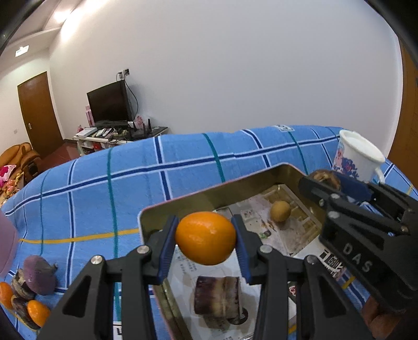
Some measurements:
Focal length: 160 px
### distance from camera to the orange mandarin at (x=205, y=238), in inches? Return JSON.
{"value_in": 3.5}

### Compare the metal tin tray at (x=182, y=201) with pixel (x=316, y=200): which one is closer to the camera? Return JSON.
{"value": "pixel (x=316, y=200)"}

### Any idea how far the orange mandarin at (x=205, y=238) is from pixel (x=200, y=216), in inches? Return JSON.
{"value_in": 0.6}

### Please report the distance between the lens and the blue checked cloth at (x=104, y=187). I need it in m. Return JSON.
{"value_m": 0.191}

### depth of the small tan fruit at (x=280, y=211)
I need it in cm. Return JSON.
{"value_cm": 17.0}

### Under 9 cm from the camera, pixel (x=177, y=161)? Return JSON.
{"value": false}

